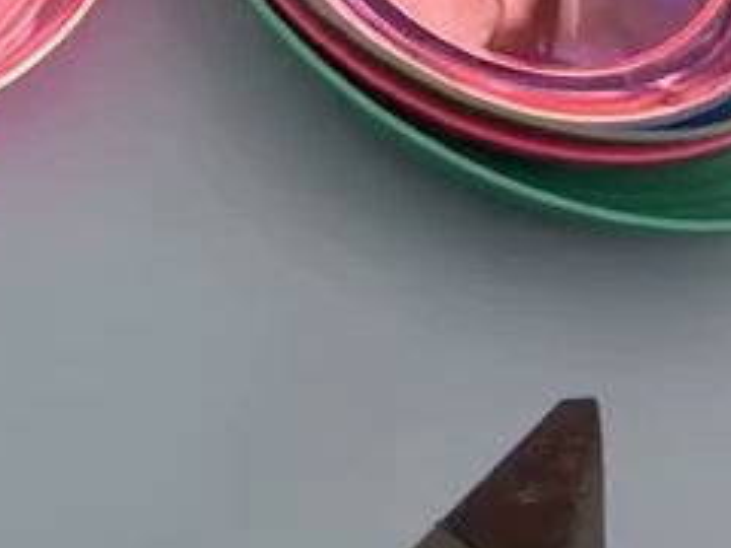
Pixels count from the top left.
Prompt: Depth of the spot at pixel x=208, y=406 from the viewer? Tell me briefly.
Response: Close to 24.6 cm.

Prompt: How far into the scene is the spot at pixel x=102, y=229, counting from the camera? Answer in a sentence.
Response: The camera is 25.8 cm from the spot at pixel x=102, y=229.

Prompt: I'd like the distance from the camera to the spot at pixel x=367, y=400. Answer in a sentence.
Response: I'd estimate 25.2 cm.

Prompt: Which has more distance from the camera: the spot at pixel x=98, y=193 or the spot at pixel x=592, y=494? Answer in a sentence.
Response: I think the spot at pixel x=98, y=193.

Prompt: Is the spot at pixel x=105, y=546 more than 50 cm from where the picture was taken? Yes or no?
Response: No.

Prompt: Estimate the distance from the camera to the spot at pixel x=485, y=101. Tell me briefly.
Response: 24.9 cm, roughly.

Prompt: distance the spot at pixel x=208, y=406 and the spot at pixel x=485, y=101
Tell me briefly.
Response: About 9.9 cm, straight-line.

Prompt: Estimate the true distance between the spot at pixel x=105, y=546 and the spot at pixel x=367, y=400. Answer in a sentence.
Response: It comes to 6.6 cm.

